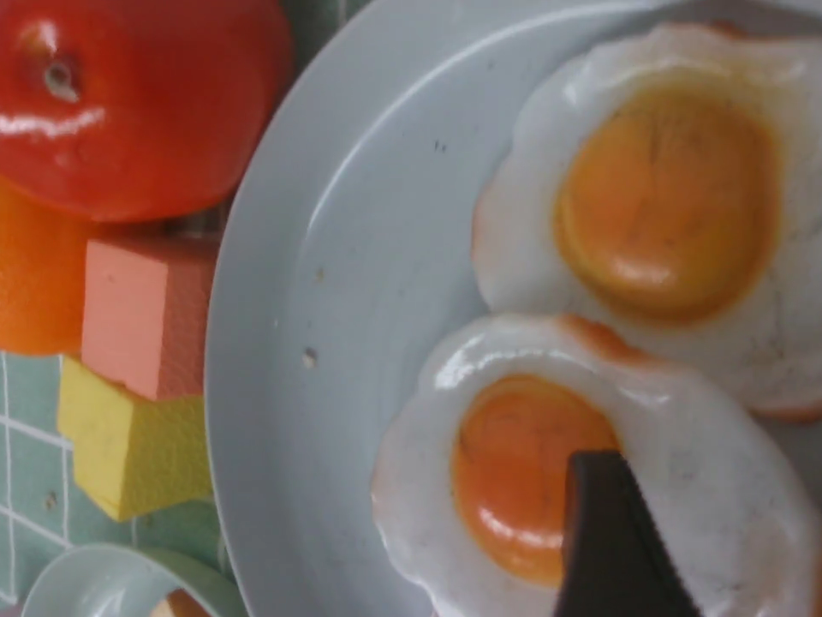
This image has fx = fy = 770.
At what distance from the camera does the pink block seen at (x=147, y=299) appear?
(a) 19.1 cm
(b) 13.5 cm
(a)
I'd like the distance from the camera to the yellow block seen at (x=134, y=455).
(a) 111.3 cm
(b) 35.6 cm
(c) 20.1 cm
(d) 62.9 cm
(c)
